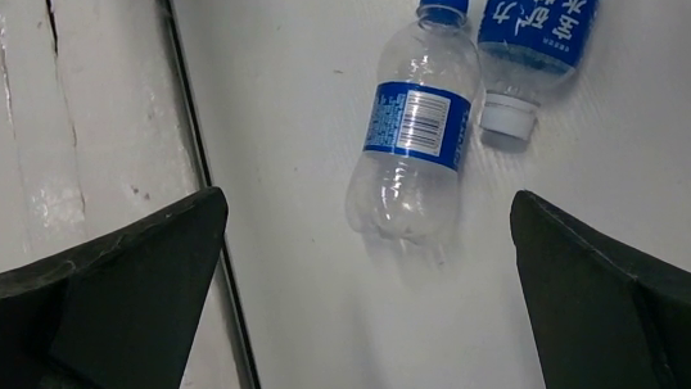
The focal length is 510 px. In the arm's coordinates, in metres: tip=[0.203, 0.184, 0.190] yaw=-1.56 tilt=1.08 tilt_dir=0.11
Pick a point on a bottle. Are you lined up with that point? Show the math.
Bottle: pixel (403, 190)
Where the gripper would land if it went straight down: (419, 218)
Offset right in the picture ≈ -0.007 m
Offset up in the picture ≈ 0.014 m
Picture right, in the arm's axes = (cos(yaw), sin(yaw)) = (cos(-1.56), sin(-1.56)) = (0.011, -1.000)
Picture up, in the arm's axes = (-sin(yaw), cos(yaw)) = (1.000, 0.011)
Move = offset right × picture right + offset up × picture up = -0.007 × (0.011, -1.000) + 0.014 × (1.000, 0.011) = (0.014, 0.007) m
New position = tip + move = (0.203, 0.184) + (0.014, 0.007) = (0.217, 0.191) m
Distance to move = √(0.014² + 0.007²) = 0.016 m
Lined up (within 0.02 m)? 0.016 < 0.02, so yes
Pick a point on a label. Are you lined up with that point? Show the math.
Label: pixel (418, 121)
Where the gripper would land if it went straight down: (419, 218)
Offset right in the picture ≈ 0.001 m
Offset up in the picture ≈ 0.051 m
Picture right, in the arm's axes = (cos(yaw), sin(yaw)) = (cos(-1.56), sin(-1.56)) = (0.011, -1.000)
Picture up, in the arm's axes = (-sin(yaw), cos(yaw)) = (1.000, 0.011)
Move = offset right × picture right + offset up × picture up = 0.001 × (0.011, -1.000) + 0.051 × (1.000, 0.011) = (0.051, 0.000) m
New position = tip + move = (0.203, 0.184) + (0.051, 0.000) = (0.254, 0.184) m
Distance to move = √(0.051² + 0.000²) = 0.051 m
Lined up (within 0.02 m)? 0.051 ≥ 0.02, so no
